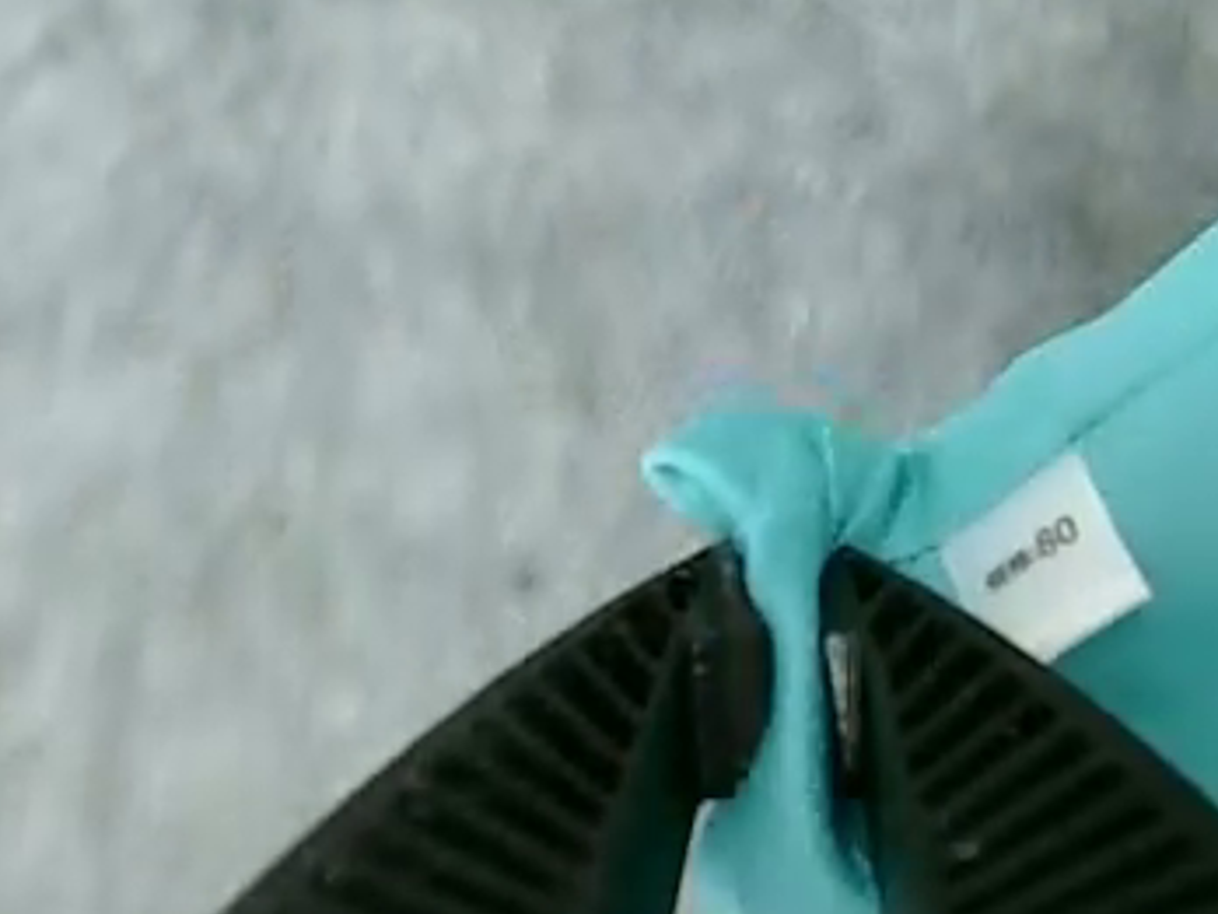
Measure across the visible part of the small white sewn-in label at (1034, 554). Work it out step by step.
Physical size ~ 1.3 cm
Opposite edges: (1002, 505), (1089, 636)
Size in pixels = sqrt((1089 - 1002)**2 + (636 - 505)**2) = 157 px
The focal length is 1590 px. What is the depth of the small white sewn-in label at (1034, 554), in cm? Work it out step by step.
Depth = focal length * physical size / size in pixels = 1590 * 1.3 / 157 = 13.2 cm
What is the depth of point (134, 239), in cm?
15.5
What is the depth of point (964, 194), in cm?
15.8
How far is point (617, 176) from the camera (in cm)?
15.6
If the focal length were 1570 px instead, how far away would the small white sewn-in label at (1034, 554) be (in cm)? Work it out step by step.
Depth = focal length * physical size / size in pixels = 1570 * 1.3 / 157 = 13.0 cm
